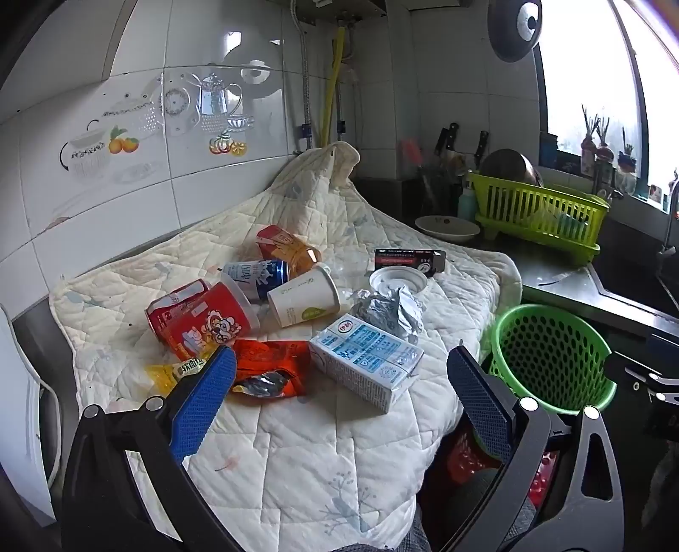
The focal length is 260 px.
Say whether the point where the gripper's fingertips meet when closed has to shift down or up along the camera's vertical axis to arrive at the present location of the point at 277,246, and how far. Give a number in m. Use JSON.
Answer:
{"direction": "up", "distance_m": 0.088}

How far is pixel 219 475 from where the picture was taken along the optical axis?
0.162 metres

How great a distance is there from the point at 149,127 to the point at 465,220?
2.729 ft

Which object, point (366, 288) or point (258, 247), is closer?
point (366, 288)

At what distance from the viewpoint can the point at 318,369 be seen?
0.285 metres

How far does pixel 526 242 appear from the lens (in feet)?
2.062

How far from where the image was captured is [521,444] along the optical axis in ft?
0.157

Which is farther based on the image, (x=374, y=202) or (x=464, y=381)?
(x=374, y=202)

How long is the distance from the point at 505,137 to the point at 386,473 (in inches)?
40.13

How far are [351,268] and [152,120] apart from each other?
19.98 inches

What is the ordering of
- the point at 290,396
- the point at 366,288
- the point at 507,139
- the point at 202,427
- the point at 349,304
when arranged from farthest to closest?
the point at 507,139 → the point at 366,288 → the point at 349,304 → the point at 290,396 → the point at 202,427

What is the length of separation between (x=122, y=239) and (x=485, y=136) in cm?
110.1

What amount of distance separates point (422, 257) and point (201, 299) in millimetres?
362

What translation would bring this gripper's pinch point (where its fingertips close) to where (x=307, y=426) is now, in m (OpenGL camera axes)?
(-0.033, -0.111, -0.090)

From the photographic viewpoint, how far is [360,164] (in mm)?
884

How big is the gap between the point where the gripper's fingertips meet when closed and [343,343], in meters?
0.143

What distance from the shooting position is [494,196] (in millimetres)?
582

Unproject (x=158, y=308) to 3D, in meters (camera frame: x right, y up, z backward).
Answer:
(-0.259, -0.048, -0.301)

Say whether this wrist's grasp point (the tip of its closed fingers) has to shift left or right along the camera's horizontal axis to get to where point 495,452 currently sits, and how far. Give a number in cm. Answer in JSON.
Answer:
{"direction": "right", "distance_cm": 5.1}

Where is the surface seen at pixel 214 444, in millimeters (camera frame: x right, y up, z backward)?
(-124, -165, -192)

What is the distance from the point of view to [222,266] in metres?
0.506

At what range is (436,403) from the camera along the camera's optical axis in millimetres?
235

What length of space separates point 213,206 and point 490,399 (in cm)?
58.8

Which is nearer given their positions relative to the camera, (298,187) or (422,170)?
(298,187)

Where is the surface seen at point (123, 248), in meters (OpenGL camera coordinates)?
(-0.416, 0.050, -0.368)

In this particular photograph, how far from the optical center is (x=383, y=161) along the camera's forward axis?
0.830 metres

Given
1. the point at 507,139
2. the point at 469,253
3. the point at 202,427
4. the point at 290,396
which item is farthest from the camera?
the point at 507,139
